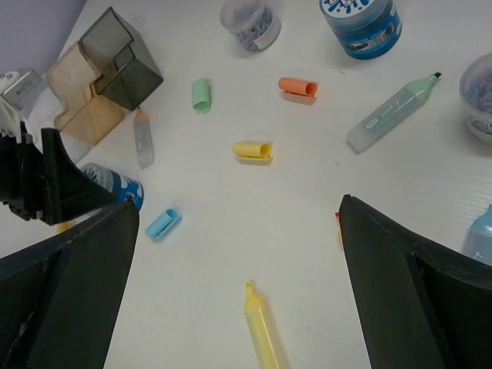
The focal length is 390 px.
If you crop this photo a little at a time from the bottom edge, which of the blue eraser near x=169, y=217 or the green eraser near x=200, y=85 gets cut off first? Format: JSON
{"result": "the blue eraser"}
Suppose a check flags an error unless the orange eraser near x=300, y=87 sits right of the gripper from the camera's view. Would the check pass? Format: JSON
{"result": "yes"}
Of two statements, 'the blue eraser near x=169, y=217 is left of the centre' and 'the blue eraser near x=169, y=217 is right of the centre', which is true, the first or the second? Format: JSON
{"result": "the first"}
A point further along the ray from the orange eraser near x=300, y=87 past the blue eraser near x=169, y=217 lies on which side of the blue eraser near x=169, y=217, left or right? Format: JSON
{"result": "left"}
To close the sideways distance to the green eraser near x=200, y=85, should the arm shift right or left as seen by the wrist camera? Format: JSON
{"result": "left"}
